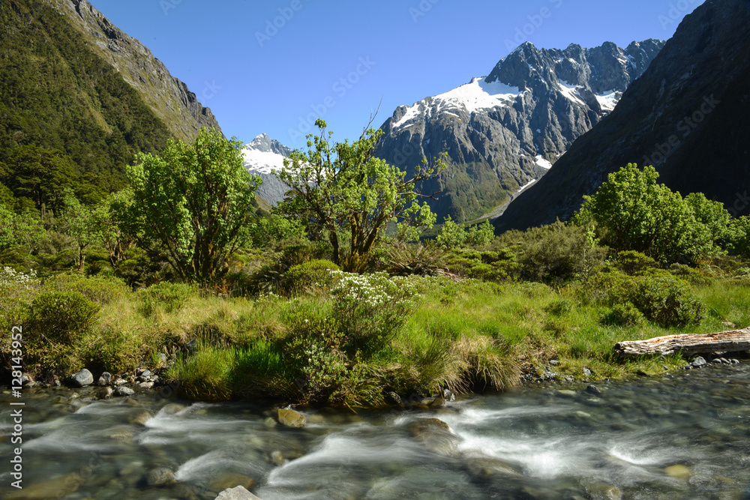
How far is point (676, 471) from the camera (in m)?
4.535
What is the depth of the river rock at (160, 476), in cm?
442.2
